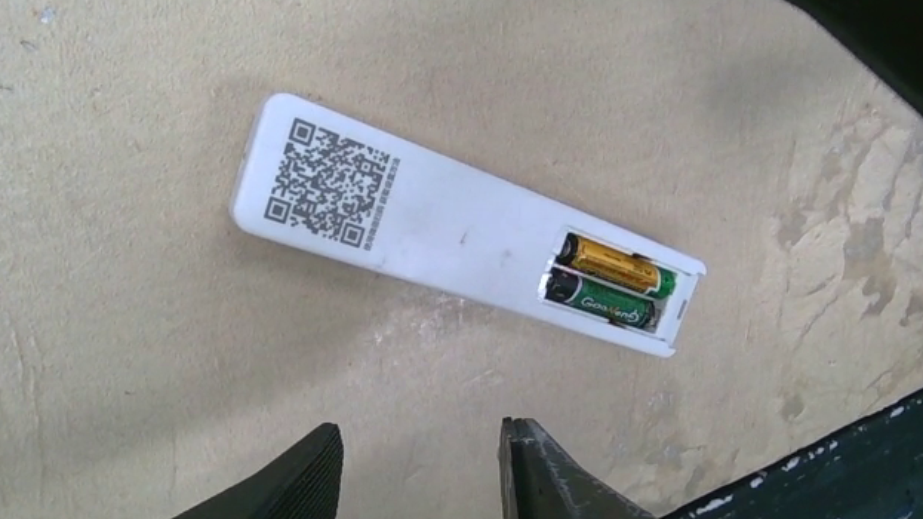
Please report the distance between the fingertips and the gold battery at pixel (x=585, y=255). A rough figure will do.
8 cm

